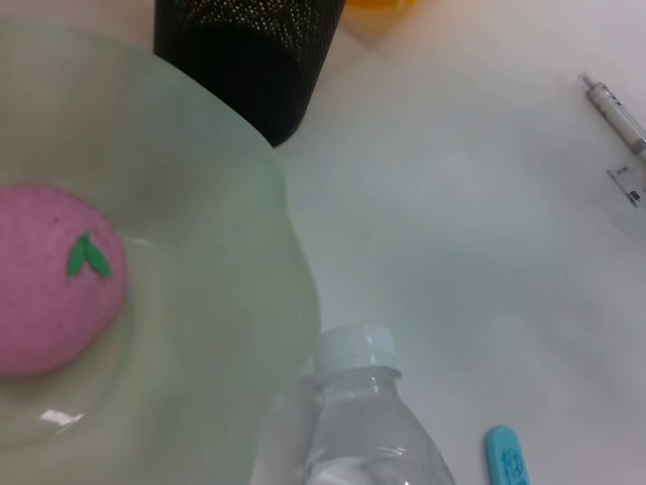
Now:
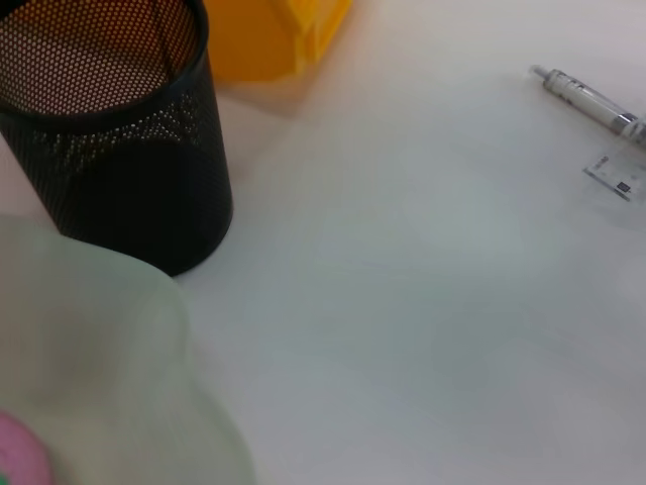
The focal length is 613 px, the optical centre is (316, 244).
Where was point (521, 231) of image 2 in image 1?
[541, 207]
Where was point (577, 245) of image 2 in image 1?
[582, 232]
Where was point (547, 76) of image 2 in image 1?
[592, 86]
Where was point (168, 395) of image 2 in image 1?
[253, 240]
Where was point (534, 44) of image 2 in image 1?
[587, 57]
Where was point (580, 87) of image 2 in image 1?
[617, 104]
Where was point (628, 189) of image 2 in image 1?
[638, 198]
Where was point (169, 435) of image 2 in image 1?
[244, 274]
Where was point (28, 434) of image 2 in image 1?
[122, 240]
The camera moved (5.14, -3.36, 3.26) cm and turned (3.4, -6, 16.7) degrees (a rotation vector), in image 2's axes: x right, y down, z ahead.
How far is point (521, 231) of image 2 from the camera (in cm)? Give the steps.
In image 1: (541, 207)
Lens distortion: small
Without the rotation = (541, 207) rotated by (-3.4, 6, -16.7) degrees = (599, 167)
Disparity in x = 599 - 521 = 78 px
Pixels from centre = 599 - 316 = 283 px
Depth = (focal length × move right - pixels from centre × move ahead) / disparity = (613 × 5.14 - 283 × 3.26) / 78 = (3150.82 - 922.58) / 78 = 2228.24 / 78 = 28.6 cm
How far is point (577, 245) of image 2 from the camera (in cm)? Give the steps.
In image 1: (582, 232)
Lens distortion: small
Without the rotation = (582, 232) rotated by (-3.4, 6, -16.7) degrees = (650, 179)
Disparity in x = 650 - 577 = 73 px
Pixels from centre = 650 - 316 = 334 px
Depth = (focal length × move right - pixels from centre × move ahead) / disparity = (613 × 5.14 - 334 × 3.26) / 73 = (3150.82 - 1088.84) / 73 = 2061.98 / 73 = 28.2 cm
